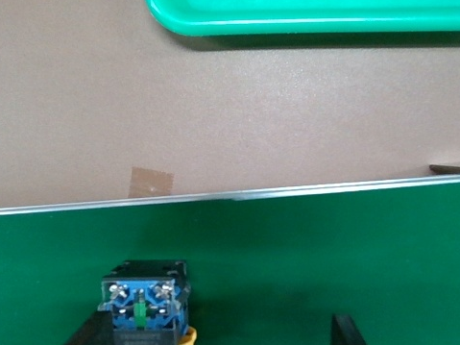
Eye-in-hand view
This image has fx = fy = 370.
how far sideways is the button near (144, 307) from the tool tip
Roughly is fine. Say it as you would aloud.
Left: three centimetres
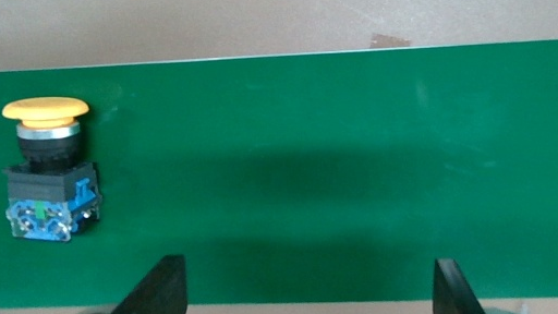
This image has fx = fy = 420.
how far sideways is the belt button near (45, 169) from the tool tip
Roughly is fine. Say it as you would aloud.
Left: sixteen centimetres
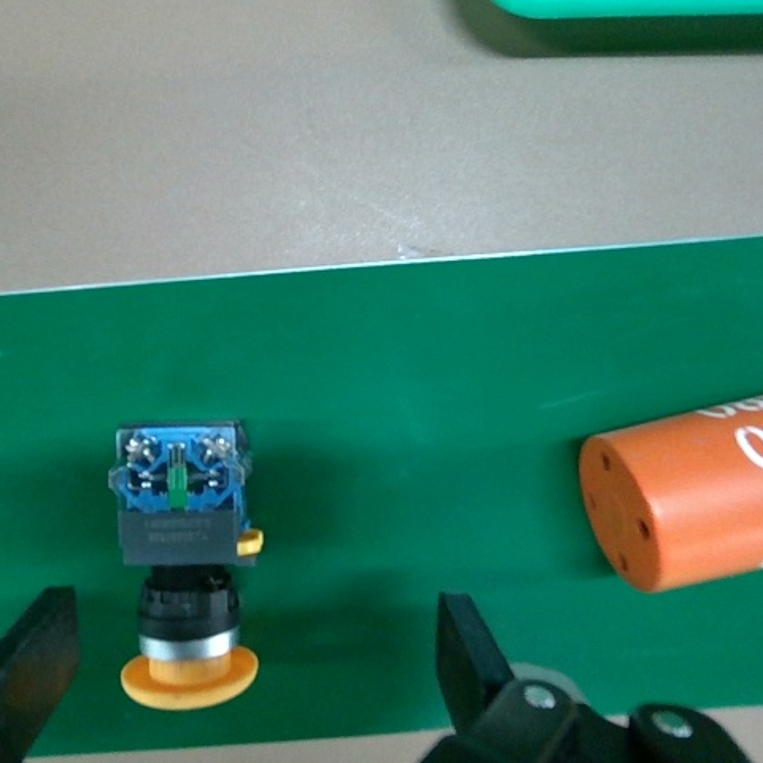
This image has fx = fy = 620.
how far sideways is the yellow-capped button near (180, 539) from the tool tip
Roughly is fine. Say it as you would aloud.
Left: two centimetres
